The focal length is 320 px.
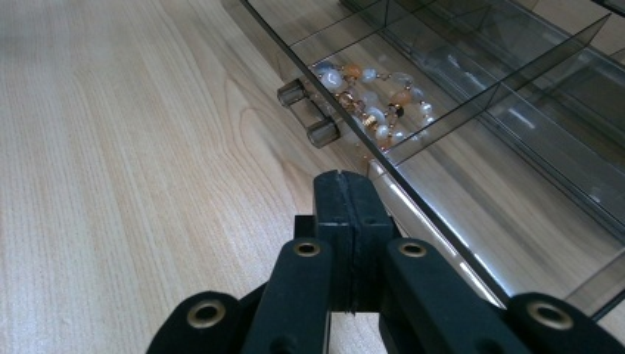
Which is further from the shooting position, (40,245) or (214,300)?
(40,245)

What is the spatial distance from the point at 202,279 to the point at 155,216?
37mm

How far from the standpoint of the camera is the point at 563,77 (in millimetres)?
207

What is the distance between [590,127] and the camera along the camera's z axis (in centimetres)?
18.5

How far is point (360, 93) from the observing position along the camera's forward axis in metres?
0.146

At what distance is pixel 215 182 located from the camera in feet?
0.496

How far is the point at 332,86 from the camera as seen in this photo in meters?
0.155

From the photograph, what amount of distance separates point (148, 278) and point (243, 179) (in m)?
0.057

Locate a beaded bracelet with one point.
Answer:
(369, 103)

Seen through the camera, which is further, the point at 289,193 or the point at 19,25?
the point at 19,25

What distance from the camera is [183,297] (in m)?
0.122

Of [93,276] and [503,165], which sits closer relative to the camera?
[93,276]

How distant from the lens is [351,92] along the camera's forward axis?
14.7cm

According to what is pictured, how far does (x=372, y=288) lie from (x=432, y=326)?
2.8 centimetres

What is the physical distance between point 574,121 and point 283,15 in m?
0.200

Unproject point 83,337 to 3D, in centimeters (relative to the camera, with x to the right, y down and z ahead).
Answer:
(-8.1, 5.7, 11.2)

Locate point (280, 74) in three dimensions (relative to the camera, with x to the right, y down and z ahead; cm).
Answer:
(-1.9, -6.3, 19.7)

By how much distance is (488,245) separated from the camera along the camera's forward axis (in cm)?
14.1
